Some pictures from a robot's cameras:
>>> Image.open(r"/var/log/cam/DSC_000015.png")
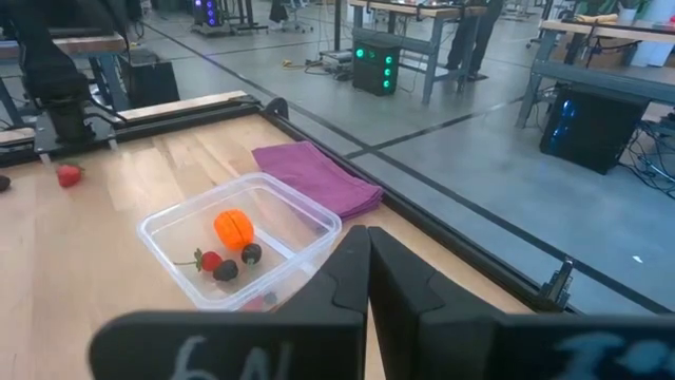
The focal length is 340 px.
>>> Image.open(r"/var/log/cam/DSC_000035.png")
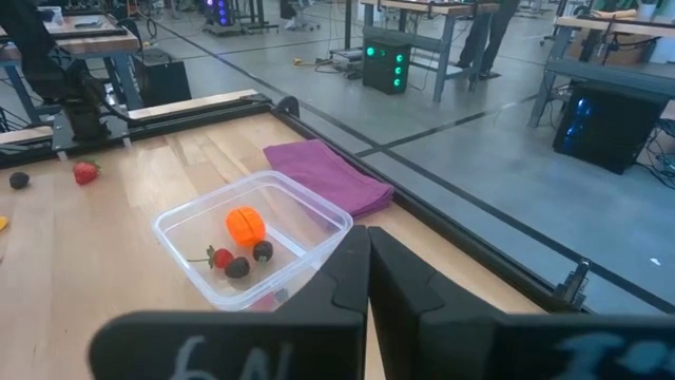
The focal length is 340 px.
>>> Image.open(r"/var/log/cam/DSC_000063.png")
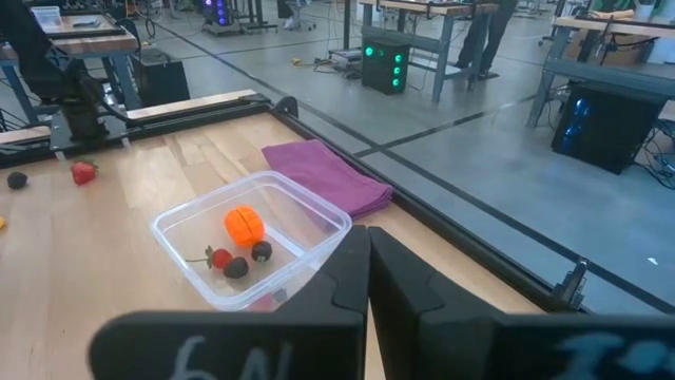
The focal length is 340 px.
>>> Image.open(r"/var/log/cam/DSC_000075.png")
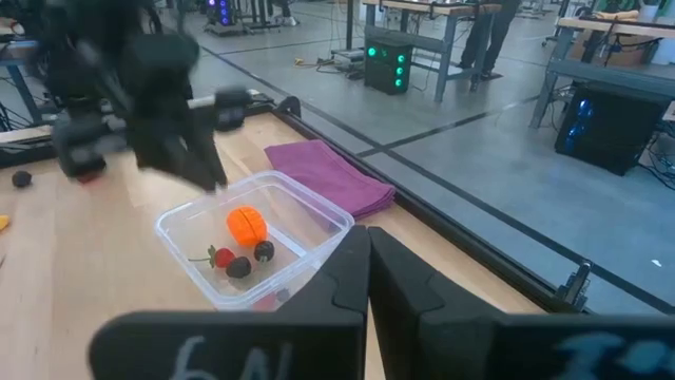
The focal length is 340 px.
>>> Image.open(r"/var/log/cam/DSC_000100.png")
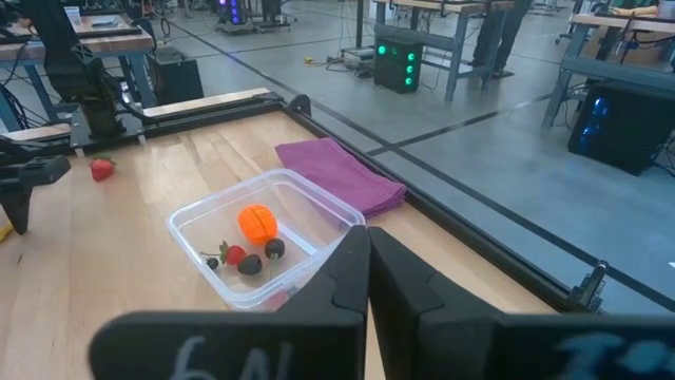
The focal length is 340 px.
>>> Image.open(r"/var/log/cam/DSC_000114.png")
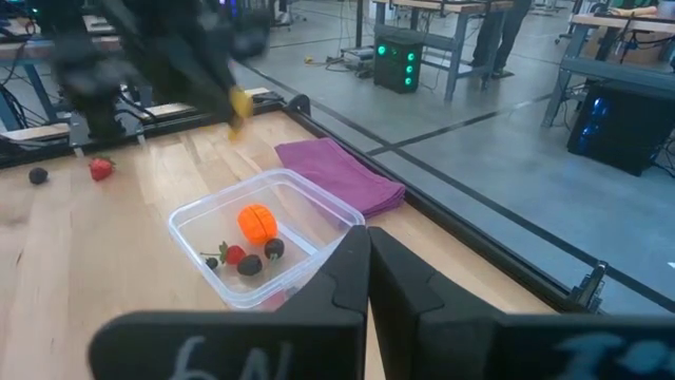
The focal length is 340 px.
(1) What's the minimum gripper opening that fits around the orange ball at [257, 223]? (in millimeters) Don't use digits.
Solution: Forty millimetres
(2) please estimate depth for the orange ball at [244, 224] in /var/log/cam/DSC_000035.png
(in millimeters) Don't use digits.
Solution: Four hundred nine millimetres
